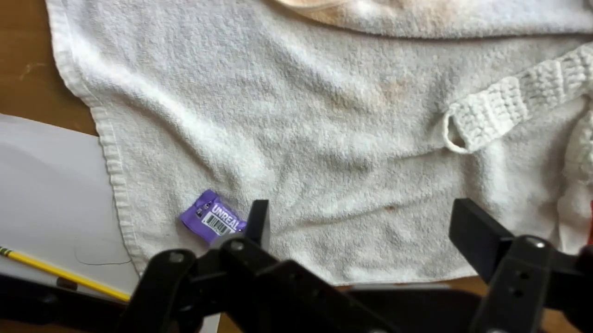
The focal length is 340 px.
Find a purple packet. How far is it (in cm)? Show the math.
Position in the image: (208, 217)
Opposite edges: (199, 236), (227, 207)
Size in the image = √((227 − 199)² + (236 − 207)²) = 40 px
Real size ≈ 4.1 cm
Distance = focal length × real size / size in the image = 340 × 4.1 / 40 = 34.8 cm
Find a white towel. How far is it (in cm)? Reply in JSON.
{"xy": [324, 152], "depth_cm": 33.0}
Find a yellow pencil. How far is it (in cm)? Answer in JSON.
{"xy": [70, 278], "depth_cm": 39.2}
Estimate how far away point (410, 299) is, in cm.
9.1
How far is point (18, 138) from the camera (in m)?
0.349
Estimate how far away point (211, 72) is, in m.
0.316
